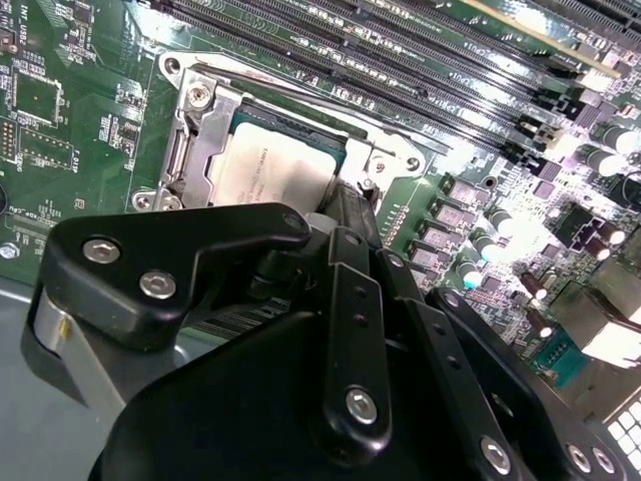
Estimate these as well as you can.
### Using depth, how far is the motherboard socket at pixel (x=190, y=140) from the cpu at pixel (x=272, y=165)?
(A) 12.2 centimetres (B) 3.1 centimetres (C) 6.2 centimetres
(B) 3.1 centimetres

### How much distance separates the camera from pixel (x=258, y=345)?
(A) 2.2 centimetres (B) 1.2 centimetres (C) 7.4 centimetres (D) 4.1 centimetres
(C) 7.4 centimetres

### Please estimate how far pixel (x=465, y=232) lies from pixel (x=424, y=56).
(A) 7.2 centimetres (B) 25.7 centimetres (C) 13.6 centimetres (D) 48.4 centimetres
(A) 7.2 centimetres

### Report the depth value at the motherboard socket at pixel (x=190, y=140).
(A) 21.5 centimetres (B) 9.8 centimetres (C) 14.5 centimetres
(C) 14.5 centimetres

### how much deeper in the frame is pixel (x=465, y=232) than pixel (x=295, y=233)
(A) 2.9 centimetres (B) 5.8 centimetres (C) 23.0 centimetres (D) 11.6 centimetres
(B) 5.8 centimetres

